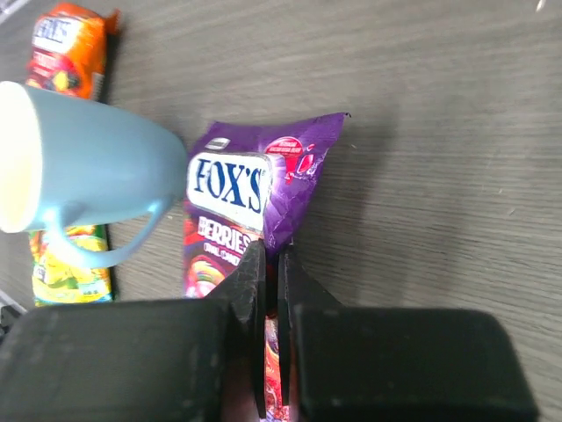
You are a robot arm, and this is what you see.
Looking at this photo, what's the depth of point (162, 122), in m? 0.271 meters.
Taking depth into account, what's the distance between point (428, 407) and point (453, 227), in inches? 5.5 inches.
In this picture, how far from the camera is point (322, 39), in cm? 18.6 centimeters.
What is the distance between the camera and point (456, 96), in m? 0.149 meters.
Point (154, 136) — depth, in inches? 9.1 inches.
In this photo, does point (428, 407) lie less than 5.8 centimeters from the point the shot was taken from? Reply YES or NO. YES.
